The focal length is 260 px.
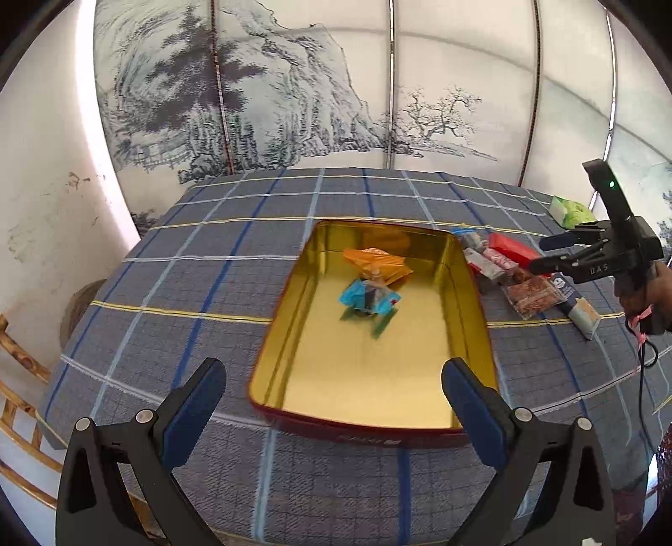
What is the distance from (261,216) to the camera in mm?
432

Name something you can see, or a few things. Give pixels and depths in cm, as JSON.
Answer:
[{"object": "orange packet", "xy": [378, 266], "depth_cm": 28.1}, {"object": "gold-lined tin", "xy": [474, 294], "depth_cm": 21.8}, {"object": "blue plaid tablecloth", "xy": [189, 286], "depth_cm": 30.4}, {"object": "blue-wrapped snack", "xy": [367, 298], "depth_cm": 25.3}]

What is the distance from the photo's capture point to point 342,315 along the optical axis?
10.49 inches

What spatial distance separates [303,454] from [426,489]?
98 millimetres

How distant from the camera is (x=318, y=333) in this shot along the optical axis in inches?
9.84

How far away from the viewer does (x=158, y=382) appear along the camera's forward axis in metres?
0.202

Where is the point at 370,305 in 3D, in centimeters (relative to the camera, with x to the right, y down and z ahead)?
(3.5, 1.9, 25.1)

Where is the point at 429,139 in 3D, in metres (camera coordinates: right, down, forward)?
(0.294, -0.450, 0.666)

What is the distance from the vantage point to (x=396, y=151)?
70.7cm

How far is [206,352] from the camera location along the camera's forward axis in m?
0.232

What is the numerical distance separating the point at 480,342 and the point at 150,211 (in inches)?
41.73

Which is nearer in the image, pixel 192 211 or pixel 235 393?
pixel 235 393

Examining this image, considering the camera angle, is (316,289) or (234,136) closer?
(316,289)

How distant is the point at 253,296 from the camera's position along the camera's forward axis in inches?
11.42

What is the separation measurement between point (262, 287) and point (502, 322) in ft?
0.935

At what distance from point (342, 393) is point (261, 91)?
758 millimetres

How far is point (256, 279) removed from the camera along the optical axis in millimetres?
311

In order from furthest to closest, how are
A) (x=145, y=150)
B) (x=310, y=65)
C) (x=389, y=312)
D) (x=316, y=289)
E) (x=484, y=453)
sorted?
(x=145, y=150) > (x=310, y=65) > (x=316, y=289) > (x=389, y=312) > (x=484, y=453)
